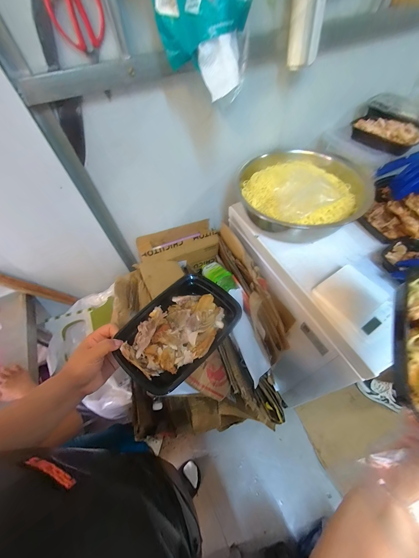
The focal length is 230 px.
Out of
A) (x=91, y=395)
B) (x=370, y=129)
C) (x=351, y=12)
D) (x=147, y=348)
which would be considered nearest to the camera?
(x=147, y=348)

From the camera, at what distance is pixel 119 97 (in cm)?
48.9

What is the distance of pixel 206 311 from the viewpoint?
0.419 meters

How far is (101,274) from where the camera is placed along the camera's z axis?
2.850 feet

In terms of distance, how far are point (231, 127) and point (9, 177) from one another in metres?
0.562

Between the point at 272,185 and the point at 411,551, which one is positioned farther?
the point at 272,185

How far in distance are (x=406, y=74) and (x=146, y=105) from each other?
891 mm

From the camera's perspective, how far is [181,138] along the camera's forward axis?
62.8 cm

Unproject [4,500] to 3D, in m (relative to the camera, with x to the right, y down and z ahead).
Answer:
(-0.192, 0.207, 0.213)

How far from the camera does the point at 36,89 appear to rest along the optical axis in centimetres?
41.4

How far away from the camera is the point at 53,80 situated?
1.383ft

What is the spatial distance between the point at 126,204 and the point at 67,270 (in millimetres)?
315

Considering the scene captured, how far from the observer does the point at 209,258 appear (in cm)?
91.6

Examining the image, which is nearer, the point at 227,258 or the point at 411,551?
the point at 411,551

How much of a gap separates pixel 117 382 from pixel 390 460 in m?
0.732

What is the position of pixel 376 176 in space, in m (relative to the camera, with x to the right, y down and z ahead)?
(0.562, -0.347, 0.771)

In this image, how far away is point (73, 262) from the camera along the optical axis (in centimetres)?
78.2

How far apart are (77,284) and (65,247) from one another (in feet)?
0.581

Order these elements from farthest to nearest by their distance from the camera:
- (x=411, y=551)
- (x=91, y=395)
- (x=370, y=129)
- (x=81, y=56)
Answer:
(x=91, y=395), (x=370, y=129), (x=81, y=56), (x=411, y=551)

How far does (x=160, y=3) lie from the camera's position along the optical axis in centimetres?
36.0

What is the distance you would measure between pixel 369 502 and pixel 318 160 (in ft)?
2.764

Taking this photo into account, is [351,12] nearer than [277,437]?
Yes

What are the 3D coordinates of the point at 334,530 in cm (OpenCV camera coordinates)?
(13.0, 26.2, 23.7)
